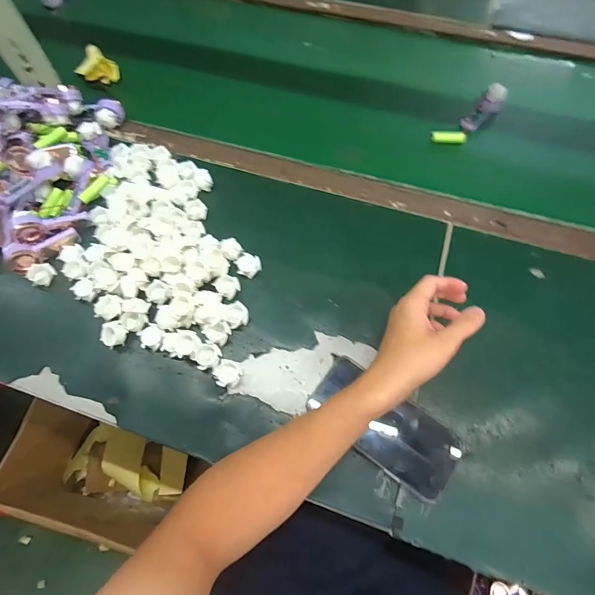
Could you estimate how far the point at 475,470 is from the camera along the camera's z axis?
0.40m

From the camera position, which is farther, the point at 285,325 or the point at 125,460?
the point at 125,460

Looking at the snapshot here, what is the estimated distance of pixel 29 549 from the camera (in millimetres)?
1016

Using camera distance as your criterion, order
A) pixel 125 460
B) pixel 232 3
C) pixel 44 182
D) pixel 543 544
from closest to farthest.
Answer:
pixel 543 544, pixel 44 182, pixel 232 3, pixel 125 460

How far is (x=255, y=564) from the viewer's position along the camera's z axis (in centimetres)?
48.4

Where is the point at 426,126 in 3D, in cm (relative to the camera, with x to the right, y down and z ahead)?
(23.9, -31.7, 66.8)

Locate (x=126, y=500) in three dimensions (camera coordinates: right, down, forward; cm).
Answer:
(-40.6, 48.1, 86.1)

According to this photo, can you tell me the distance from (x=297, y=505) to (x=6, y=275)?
47.5cm

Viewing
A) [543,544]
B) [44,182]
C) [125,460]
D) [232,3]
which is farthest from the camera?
[125,460]

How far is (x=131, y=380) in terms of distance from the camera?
0.44 metres

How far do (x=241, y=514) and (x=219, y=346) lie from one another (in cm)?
18.4

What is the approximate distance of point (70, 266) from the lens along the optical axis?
484 millimetres

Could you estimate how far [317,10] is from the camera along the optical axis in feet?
2.51

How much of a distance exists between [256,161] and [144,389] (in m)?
0.37

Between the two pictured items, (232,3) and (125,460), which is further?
(125,460)

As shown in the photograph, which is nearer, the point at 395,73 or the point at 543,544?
the point at 543,544

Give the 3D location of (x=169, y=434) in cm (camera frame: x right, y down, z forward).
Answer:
(-14.5, 15.5, 40.9)

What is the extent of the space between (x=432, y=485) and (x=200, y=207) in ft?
1.49

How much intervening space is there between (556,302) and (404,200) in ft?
0.80

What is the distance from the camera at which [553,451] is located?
0.41 meters

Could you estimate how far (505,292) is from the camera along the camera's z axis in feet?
1.65

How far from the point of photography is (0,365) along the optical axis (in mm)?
453

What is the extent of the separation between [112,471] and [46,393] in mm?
580
